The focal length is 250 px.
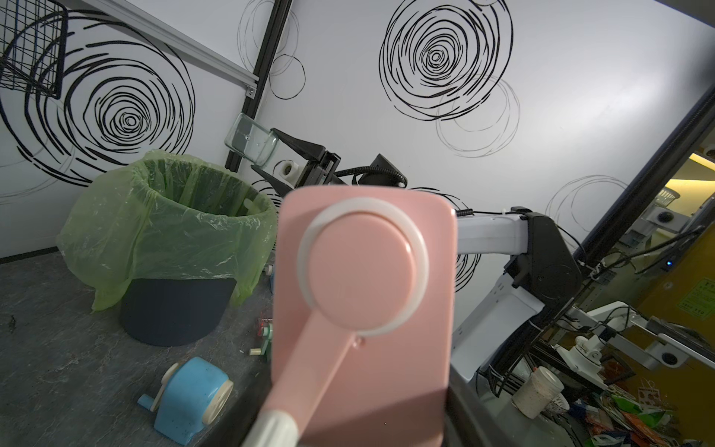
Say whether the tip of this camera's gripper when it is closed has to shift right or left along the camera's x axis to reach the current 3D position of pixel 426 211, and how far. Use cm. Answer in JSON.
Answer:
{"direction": "right", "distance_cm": 2.1}

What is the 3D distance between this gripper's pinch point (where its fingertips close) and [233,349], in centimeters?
46.3

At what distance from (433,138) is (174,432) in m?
0.74

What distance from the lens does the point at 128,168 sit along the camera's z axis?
0.34 metres

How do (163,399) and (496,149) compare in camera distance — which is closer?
(163,399)

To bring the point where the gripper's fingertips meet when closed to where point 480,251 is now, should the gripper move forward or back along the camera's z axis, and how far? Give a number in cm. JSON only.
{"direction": "forward", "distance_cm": 29.8}

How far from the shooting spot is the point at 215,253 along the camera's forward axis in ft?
1.14

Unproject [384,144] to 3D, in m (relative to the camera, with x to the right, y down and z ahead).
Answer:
(0.083, -0.218, 0.717)

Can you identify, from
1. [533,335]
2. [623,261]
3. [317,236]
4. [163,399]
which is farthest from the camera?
[533,335]

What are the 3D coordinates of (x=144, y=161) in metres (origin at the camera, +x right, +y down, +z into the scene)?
(-0.315, -0.090, 0.372)

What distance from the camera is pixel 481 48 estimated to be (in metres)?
0.62

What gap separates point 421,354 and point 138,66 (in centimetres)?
67.9

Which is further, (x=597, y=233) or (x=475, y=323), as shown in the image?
(x=597, y=233)

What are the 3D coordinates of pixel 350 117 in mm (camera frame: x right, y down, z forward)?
(-15, -295, 725)

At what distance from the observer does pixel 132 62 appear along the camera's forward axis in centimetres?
46.9

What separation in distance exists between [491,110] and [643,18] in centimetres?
32.9

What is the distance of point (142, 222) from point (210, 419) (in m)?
0.24

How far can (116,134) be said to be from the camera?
0.50 meters

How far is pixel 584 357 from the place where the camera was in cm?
108.1

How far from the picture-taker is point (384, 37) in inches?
26.22

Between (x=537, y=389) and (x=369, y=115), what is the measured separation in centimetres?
84.3

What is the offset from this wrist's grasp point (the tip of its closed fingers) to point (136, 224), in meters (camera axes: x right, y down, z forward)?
(-0.274, -0.053, 0.217)

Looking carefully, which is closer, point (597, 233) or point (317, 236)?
point (317, 236)

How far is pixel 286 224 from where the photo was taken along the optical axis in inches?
2.92

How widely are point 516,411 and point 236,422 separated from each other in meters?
0.90

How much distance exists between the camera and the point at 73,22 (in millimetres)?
381

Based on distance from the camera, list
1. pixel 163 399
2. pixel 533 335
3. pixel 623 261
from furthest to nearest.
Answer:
pixel 533 335, pixel 623 261, pixel 163 399
